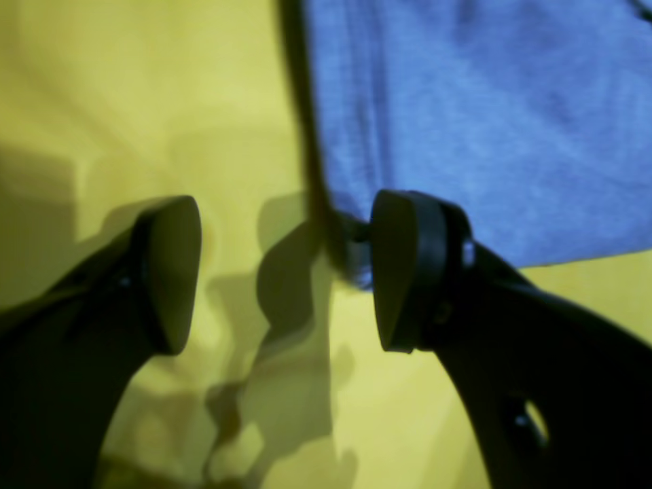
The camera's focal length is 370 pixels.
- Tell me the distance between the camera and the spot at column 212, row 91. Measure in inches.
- 4.4 inches
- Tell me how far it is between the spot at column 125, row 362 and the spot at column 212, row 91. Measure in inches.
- 3.3 inches
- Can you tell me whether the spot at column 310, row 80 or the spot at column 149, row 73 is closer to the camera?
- the spot at column 149, row 73
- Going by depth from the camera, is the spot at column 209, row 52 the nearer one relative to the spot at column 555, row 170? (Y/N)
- Y
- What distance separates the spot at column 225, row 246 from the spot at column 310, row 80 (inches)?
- 2.7 inches
